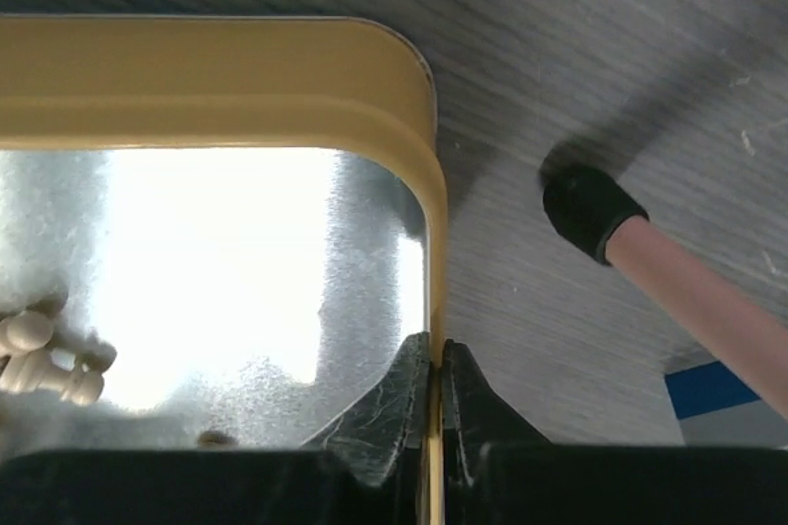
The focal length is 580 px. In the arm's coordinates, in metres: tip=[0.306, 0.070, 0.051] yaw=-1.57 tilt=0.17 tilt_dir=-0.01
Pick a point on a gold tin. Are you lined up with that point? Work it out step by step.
Gold tin: pixel (144, 83)
Spot straight below the gripper: (437, 254)
Error right in the image ~ -0.053 m
Error up in the image ~ 0.069 m
Image right, in the arm's axes = (cos(yaw), sin(yaw)) = (cos(-1.57), sin(-1.57)) = (0.001, -1.000)
Image up, in the arm's axes = (-sin(yaw), cos(yaw)) = (1.000, 0.001)
Move = error right * image right + error up * image up = -0.053 * (0.001, -1.000) + 0.069 * (1.000, 0.001) = (0.069, 0.053) m
Target = tip + move = (0.306, 0.070) + (0.069, 0.053) = (0.375, 0.123) m
Distance to move = sqrt(0.069**2 + 0.053**2) = 0.087 m
Lined up (within 0.02 m)? 0.087 >= 0.02, so no
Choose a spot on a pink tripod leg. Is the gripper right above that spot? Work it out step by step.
Pink tripod leg: pixel (787, 391)
Spot straight below the gripper: (437, 254)
Error right in the image ~ 0.066 m
Error up in the image ~ 0.027 m, ignoring height (the point only appears below the landing spot because of the viewpoint)
Image right, in the arm's axes = (cos(yaw), sin(yaw)) = (cos(-1.57), sin(-1.57)) = (0.001, -1.000)
Image up, in the arm's axes = (-sin(yaw), cos(yaw)) = (1.000, 0.001)
Move = error right * image right + error up * image up = 0.066 * (0.001, -1.000) + 0.027 * (1.000, 0.001) = (0.027, -0.066) m
Target = tip + move = (0.306, 0.070) + (0.027, -0.066) = (0.333, 0.004) m
Distance to move = sqrt(0.027**2 + (-0.066)**2) = 0.071 m
Lined up (within 0.02 m)? 0.071 >= 0.02, so no
